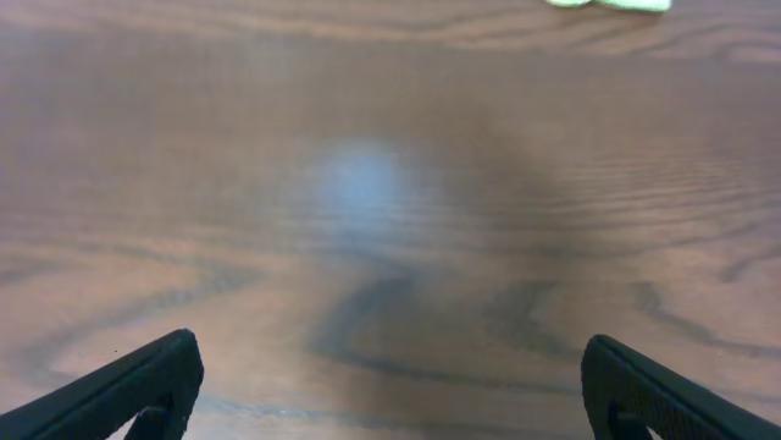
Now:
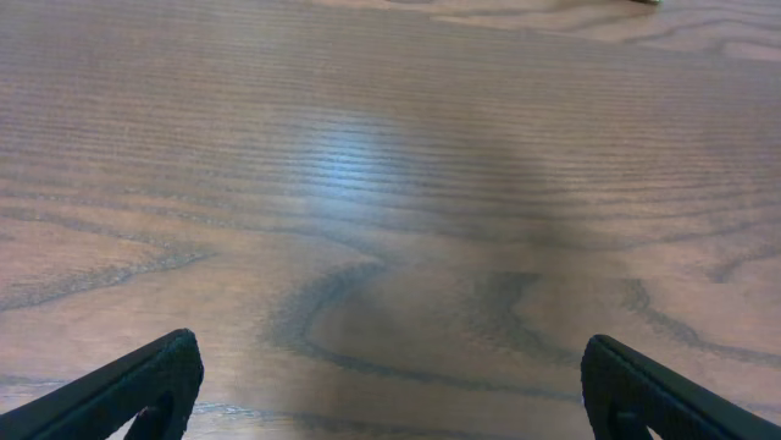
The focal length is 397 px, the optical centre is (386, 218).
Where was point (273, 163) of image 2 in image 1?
[306, 190]
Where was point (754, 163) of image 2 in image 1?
[761, 165]
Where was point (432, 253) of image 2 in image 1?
[453, 266]
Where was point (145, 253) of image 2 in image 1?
[200, 277]
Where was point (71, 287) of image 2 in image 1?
[140, 309]
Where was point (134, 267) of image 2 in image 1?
[193, 290]
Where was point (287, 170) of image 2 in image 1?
[319, 196]
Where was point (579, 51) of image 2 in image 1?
[584, 66]
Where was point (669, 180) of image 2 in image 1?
[675, 186]
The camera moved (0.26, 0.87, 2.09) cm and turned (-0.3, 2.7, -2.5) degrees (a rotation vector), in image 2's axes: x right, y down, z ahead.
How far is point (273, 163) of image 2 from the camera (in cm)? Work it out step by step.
Match in image 1: (306, 190)
Lens distortion: small
Without the rotation = (306, 190) rotated by (0.3, -2.7, 2.5) degrees = (288, 184)
Shift in y = 184 - 163 = 21 px
Pixels from centre = 184 - 218 = -34 px
Depth = (focal length * move down - pixels from centre * move ahead) / shift = (397 * 0.87 - (-34) * 2.09) / 21 = (345.39 - (-71.06)) / 21 = 416.45 / 21 = 19.8 cm
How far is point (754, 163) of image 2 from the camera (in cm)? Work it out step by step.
Match in image 1: (761, 165)
Lens distortion: small
Without the rotation = (761, 165) rotated by (0.3, -2.7, 2.5) degrees = (729, 180)
Shift in x = 729 - 754 = -25 px
Pixels from centre = 729 - 386 = 343 px
Depth = (focal length * move right - pixels from centre * move ahead) / shift = (397 * 0.26 - 343 * 2.09) / (-25) = (103.22 - 716.87) / (-25) = -613.65 / (-25) = 24.5 cm
